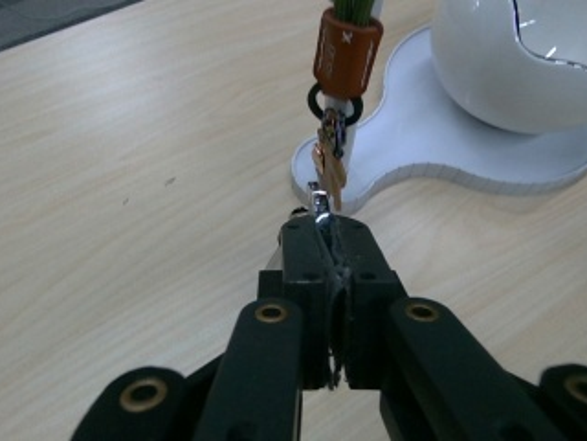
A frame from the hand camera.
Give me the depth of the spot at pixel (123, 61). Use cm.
33.7 cm

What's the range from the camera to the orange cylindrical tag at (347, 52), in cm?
15.5 cm

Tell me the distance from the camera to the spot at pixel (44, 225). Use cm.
26.6 cm

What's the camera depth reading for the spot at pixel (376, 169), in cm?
27.0 cm

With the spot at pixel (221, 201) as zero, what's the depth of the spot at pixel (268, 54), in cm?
6.7 cm

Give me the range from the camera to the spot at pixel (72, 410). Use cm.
21.1 cm

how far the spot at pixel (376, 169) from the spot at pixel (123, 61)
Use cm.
23.5 cm

